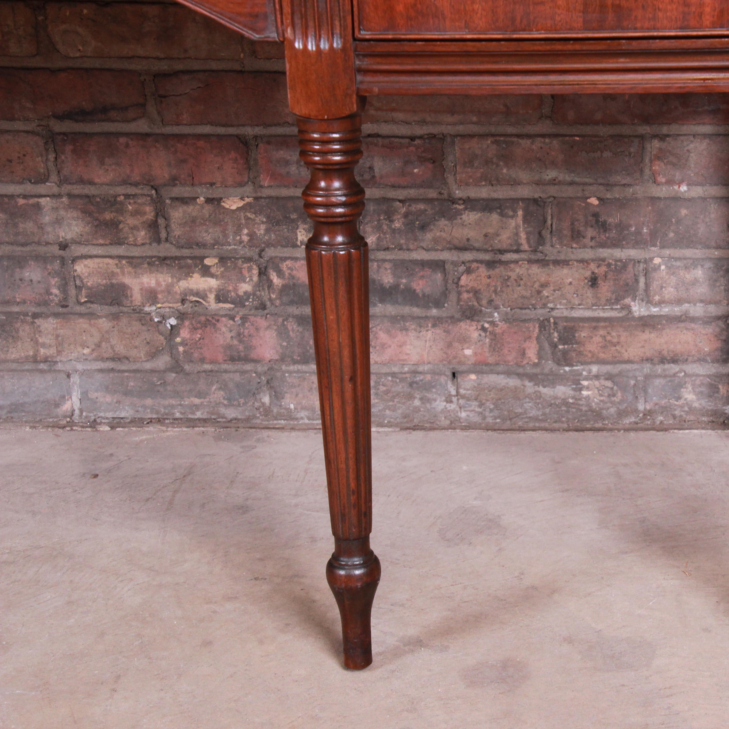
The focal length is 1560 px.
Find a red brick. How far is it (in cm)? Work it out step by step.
Pixel: (152, 158)
Edge pixels: (58, 156), (246, 161)
Size in the image = sqrt((246 - 58)^2 + (161 - 156)^2) = 188 px
Real size ≈ 20.0 cm
Distance from the camera = focal length * real size / size in the image = 1560 * 20.0 / 188 = 166.0 cm
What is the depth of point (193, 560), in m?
1.428
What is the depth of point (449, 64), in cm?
114.6
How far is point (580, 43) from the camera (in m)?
1.132
